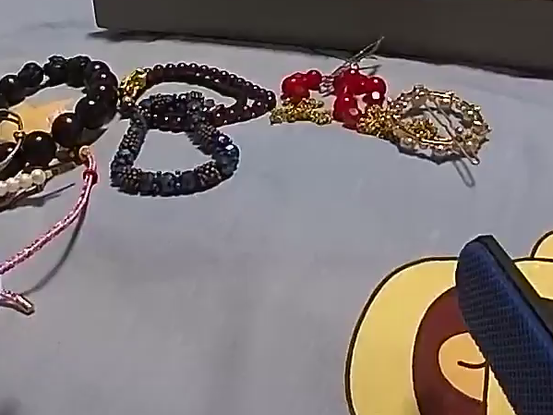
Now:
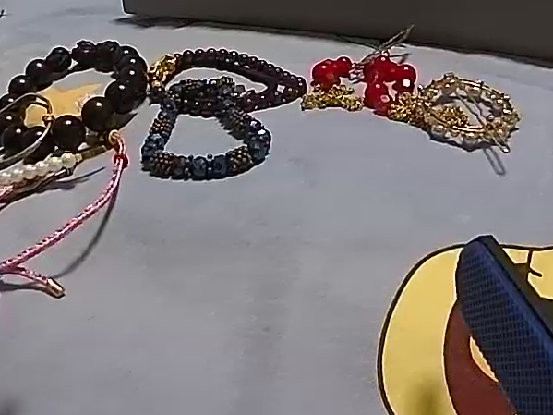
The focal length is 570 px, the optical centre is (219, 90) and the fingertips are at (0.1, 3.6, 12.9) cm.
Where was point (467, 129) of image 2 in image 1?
[437, 142]
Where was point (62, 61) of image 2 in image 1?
[34, 76]
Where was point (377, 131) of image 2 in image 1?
[345, 145]
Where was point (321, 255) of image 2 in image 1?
[291, 271]
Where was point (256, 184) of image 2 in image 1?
[225, 199]
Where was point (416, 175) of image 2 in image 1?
[386, 188]
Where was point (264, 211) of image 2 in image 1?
[234, 226]
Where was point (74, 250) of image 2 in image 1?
[44, 267]
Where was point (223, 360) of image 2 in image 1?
[195, 377]
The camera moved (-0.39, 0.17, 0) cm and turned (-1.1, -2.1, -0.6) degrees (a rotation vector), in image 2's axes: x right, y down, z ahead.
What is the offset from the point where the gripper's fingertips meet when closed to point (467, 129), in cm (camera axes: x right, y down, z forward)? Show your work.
In image 1: (437, 142)
Lens distortion: too large to triangulate
Depth by eye ≈ 18.7 cm
Right of the camera ≈ 8.7 cm
Down from the camera ≈ 1.4 cm
Offset = (right, down, depth) − fingertips = (8.7, 1.4, 18.7) − (0.1, 3.6, 12.9) = (8.6, -2.2, 5.8) cm
Between the fingers? no
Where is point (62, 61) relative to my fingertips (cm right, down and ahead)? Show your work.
In image 1: (34, 76)
Lens distortion: small
Without the rotation = (34, 76) rotated by (1.1, 2.1, 0.6) degrees = (57, 63)
Parallax in x = 57 − 62 = -5 px, too small to triangulate
Depth by eye ≈ 29.2 cm
Right of the camera ≈ -8.3 cm
Down from the camera ≈ -1.5 cm
Offset = (right, down, depth) − fingertips = (-8.3, -1.5, 29.2) − (0.1, 3.6, 12.9) = (-8.4, -5.1, 16.3) cm
Between the fingers? no
